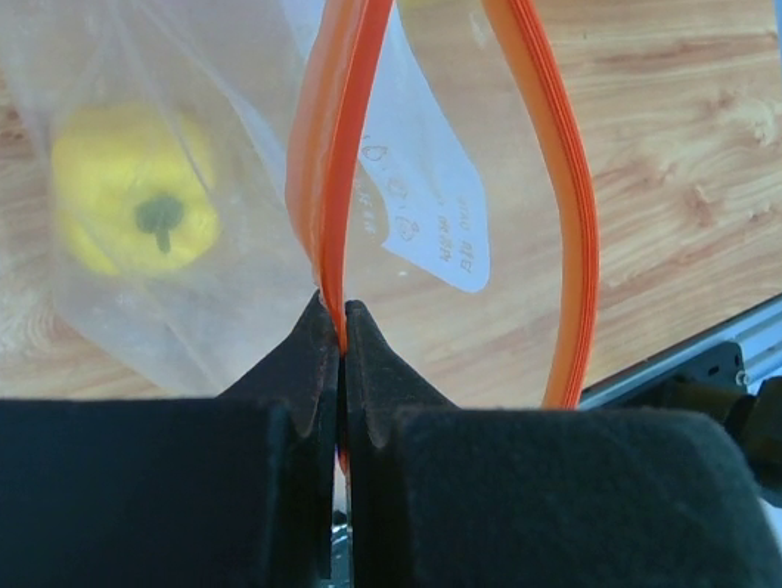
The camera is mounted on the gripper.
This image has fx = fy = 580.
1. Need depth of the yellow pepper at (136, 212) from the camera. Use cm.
32.0 centimetres
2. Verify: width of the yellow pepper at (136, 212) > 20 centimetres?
no
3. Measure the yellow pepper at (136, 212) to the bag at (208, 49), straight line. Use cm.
10.5 centimetres
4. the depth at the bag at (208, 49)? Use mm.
339 millimetres
